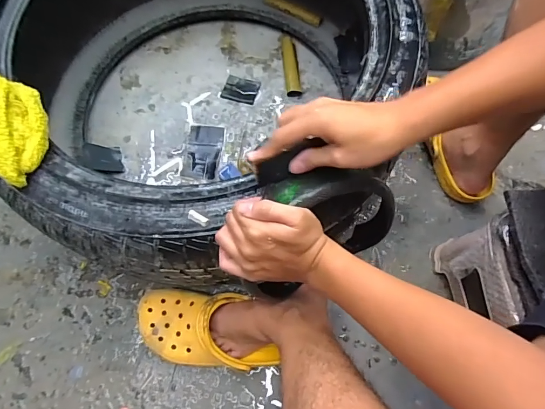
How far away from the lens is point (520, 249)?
434mm

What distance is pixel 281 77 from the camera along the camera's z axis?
2.616 ft

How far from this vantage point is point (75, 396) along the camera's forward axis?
58.0 cm

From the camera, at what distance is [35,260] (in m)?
0.66

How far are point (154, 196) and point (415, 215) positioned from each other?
18.17 inches

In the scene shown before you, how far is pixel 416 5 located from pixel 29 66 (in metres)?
0.73

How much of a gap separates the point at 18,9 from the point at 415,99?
0.58 meters

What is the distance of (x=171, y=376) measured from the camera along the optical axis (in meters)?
0.59

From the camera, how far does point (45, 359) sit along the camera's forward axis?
600mm

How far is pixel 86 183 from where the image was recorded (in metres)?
0.44

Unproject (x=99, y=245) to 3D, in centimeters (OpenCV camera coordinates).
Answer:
(-20.0, 4.7, 42.9)

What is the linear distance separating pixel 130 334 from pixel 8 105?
0.38m

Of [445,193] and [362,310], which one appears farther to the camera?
[445,193]

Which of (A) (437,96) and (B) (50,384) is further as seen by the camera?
(B) (50,384)

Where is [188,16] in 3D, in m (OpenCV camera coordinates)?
(-0.188, -0.418, 0.827)

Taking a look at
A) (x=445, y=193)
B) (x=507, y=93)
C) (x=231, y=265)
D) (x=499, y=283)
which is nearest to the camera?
(x=507, y=93)

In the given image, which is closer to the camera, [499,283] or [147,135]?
[499,283]

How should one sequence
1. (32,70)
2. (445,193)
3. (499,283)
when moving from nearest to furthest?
(499,283), (445,193), (32,70)

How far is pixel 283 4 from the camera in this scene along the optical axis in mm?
816

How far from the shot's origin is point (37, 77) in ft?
2.50

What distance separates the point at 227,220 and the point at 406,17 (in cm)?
38.8

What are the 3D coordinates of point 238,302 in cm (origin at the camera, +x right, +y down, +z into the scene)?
(-4.9, 14.4, 54.6)

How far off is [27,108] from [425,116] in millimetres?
449
